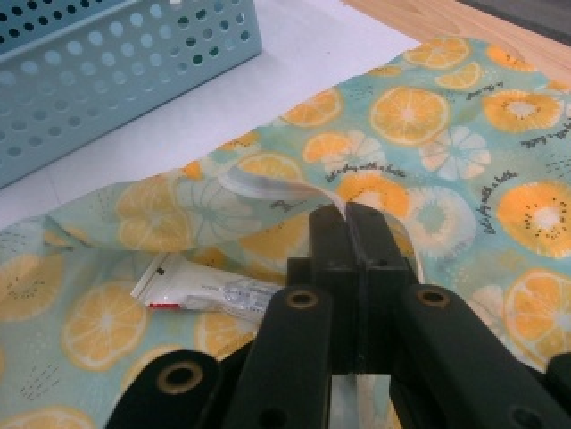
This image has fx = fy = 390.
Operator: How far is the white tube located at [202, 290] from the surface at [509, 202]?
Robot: approx. 17.4cm
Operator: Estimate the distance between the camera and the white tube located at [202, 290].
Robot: approx. 19.7cm
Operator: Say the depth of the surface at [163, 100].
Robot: approx. 31.9cm
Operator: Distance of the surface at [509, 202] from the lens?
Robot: approx. 21.0cm
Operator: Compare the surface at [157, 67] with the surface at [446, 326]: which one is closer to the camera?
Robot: the surface at [446, 326]
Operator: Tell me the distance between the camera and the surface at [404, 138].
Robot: approx. 25.2cm
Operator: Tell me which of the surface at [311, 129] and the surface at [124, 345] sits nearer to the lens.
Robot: the surface at [124, 345]
